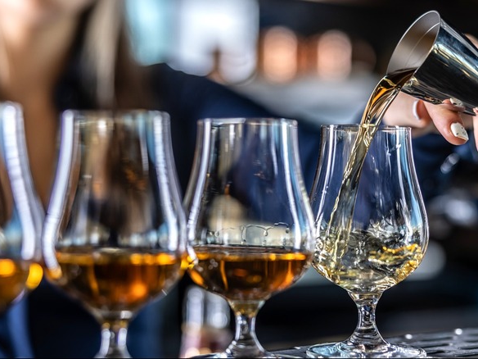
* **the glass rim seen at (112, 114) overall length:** 0.053 metres
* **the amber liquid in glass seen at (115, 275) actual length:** 0.064 metres
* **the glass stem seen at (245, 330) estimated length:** 0.029 metres
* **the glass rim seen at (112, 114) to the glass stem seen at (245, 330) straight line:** 0.140 metres
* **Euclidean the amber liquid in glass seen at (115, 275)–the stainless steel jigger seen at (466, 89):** 0.257 metres
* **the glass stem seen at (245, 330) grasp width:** 0.010 metres
